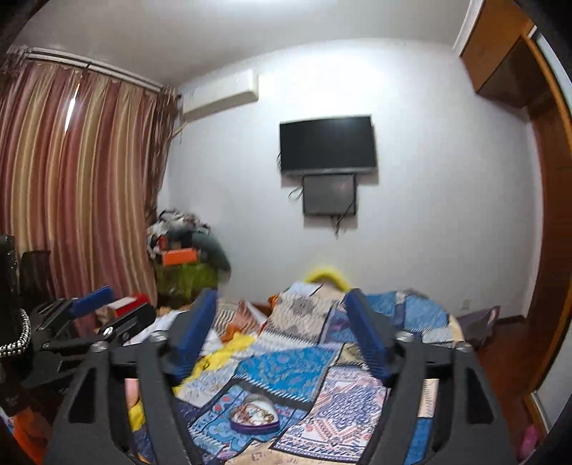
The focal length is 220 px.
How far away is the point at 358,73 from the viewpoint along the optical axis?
1393 millimetres

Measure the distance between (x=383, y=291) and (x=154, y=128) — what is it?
271.1 centimetres

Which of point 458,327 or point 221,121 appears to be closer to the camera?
point 458,327

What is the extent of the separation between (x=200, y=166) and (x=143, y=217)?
2.455 feet

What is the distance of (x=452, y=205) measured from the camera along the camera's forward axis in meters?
1.27

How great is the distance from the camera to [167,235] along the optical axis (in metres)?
1.74

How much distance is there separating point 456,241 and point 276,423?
1709mm

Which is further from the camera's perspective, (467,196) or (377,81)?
(377,81)

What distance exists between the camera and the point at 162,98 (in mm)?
1878

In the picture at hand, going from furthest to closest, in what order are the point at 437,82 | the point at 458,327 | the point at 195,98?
the point at 195,98
the point at 437,82
the point at 458,327

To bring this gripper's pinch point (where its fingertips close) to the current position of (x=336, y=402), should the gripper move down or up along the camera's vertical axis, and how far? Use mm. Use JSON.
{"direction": "down", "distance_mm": 297}

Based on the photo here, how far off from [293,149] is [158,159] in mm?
1460

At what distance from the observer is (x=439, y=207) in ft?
4.33

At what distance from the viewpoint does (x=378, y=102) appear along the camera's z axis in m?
1.38

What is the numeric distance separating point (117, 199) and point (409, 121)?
251.9cm

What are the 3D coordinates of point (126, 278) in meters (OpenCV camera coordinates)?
(-1.327, 0.363, 1.576)

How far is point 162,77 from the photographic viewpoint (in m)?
1.71

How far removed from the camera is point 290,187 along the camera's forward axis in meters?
1.73

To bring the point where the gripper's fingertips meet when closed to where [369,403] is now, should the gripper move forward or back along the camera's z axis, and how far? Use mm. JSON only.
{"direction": "forward", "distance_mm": 193}

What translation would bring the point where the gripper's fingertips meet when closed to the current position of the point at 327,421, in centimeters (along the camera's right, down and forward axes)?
(8.9, 30.4, 16.4)

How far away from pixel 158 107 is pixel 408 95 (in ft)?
8.13

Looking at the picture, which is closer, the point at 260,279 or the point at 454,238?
the point at 454,238

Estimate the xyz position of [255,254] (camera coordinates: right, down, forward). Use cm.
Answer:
(-20.5, 15.3, 190.9)

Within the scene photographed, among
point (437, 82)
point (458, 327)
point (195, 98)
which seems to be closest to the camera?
point (458, 327)

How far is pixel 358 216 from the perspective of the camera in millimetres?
1565

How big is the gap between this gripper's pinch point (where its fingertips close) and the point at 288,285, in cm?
174.7

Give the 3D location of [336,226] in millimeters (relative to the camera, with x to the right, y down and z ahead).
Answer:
(440, -80, 1632)
